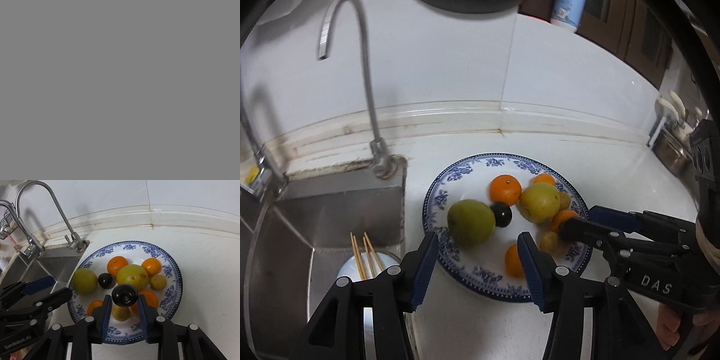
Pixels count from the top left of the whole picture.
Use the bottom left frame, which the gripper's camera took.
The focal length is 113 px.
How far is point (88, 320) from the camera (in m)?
0.074
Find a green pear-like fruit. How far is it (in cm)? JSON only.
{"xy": [85, 281], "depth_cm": 18.2}
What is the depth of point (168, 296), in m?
0.163
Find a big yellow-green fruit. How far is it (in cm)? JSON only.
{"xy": [132, 277], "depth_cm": 15.8}
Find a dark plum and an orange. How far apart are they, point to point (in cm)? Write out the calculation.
Dark plum: at (124, 295), depth ≈ 10.9 cm
Orange: at (117, 265), depth ≈ 19.8 cm
Difference in the image plane ≈ 3.4 cm
Depth difference = 19.8 - 10.9 = 8.9 cm
Distance = √(difference in the image plane² + depth difference²) = √(3.4² + 8.9²) = 9.5 cm
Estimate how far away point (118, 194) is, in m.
0.271
